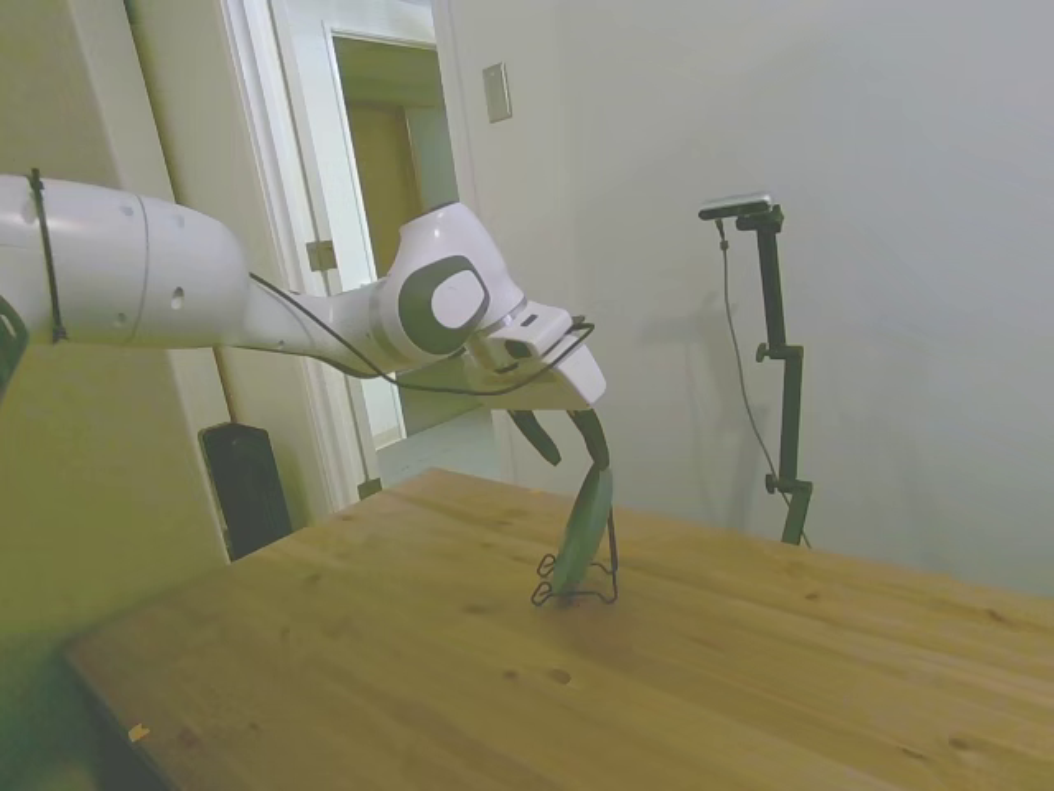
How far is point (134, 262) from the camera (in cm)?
42.4
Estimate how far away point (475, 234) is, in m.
0.665
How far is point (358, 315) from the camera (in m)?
0.642
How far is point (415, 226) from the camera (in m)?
0.645
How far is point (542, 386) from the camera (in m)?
0.717
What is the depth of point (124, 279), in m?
0.422
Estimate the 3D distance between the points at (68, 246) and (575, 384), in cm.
43.9
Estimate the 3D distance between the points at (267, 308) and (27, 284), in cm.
22.3
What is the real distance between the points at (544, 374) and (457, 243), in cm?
16.8
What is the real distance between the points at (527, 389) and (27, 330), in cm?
46.2
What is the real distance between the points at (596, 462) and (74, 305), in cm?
52.6
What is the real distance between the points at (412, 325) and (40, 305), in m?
0.278
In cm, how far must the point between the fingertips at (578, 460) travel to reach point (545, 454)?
4.5
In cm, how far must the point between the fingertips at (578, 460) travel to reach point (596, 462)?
5.0
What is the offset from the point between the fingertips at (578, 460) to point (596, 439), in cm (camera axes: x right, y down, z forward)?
1.7, -3.0, -5.5
